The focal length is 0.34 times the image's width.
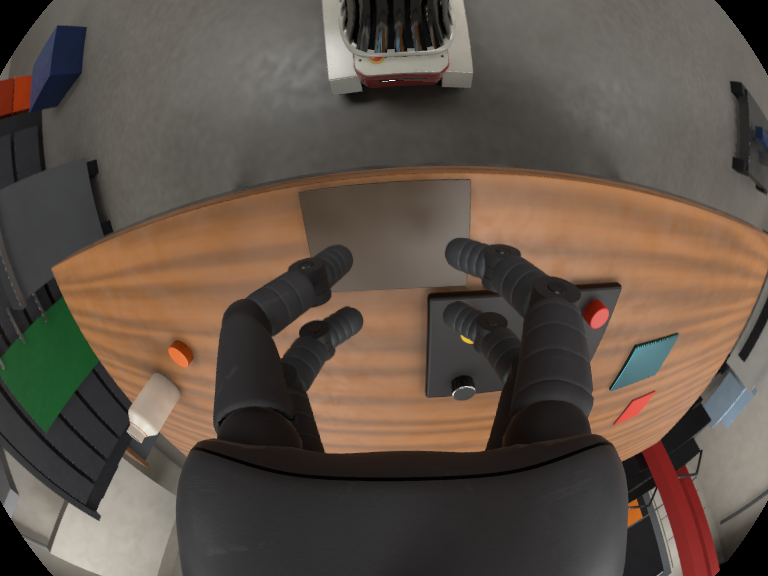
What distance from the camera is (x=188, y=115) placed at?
0.796 metres

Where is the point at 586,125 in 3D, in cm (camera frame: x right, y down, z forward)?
(88.1, -70.7, 75.6)

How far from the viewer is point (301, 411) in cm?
8.7

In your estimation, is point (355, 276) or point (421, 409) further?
point (421, 409)

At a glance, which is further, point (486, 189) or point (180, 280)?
point (180, 280)

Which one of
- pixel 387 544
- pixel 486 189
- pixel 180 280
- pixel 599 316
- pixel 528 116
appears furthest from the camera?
pixel 528 116

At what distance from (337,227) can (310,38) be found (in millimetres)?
1056

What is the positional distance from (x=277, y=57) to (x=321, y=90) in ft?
0.854

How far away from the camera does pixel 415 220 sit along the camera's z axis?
0.635 ft

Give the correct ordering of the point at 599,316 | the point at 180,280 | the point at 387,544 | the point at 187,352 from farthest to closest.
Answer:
the point at 187,352, the point at 180,280, the point at 599,316, the point at 387,544

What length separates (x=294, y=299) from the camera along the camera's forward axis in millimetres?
92

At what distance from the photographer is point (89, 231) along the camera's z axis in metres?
0.866

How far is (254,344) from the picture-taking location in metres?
0.063

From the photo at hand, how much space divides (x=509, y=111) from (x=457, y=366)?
1.020 metres

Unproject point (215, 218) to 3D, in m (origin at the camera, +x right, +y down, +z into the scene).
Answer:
(-0.152, -0.063, 0.199)

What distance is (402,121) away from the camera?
0.849 metres

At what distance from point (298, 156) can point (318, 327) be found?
3.321 feet

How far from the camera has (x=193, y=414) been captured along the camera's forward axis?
1.304 ft

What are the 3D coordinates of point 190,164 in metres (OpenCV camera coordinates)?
(-0.914, -0.583, 0.919)

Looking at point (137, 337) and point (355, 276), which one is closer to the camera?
point (355, 276)

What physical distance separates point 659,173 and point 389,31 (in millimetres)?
1519

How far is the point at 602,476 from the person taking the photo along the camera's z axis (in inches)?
0.82

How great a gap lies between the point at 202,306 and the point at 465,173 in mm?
295
